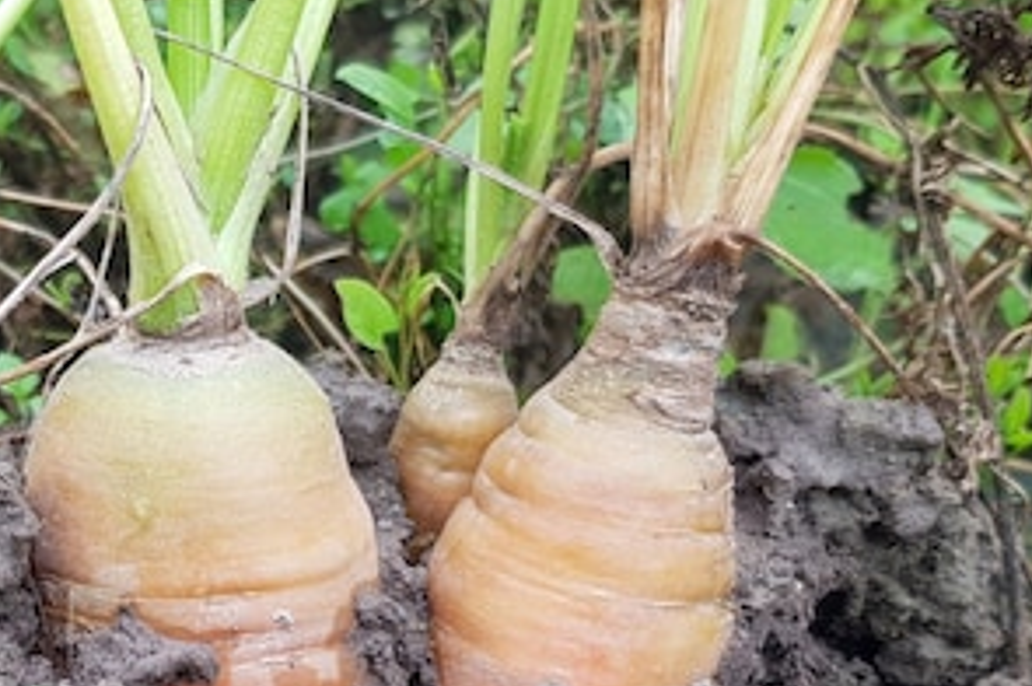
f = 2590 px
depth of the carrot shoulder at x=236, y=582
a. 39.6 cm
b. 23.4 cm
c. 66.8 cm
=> a. 39.6 cm
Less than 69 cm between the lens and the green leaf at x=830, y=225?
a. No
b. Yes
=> b. Yes
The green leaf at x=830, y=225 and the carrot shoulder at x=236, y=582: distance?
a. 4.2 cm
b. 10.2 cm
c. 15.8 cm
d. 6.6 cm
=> c. 15.8 cm
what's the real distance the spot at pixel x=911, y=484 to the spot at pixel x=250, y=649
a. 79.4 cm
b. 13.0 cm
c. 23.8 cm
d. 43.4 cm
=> b. 13.0 cm
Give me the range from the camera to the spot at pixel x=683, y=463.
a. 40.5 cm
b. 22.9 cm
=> a. 40.5 cm
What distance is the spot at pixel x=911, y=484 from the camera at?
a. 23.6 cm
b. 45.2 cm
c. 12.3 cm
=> b. 45.2 cm
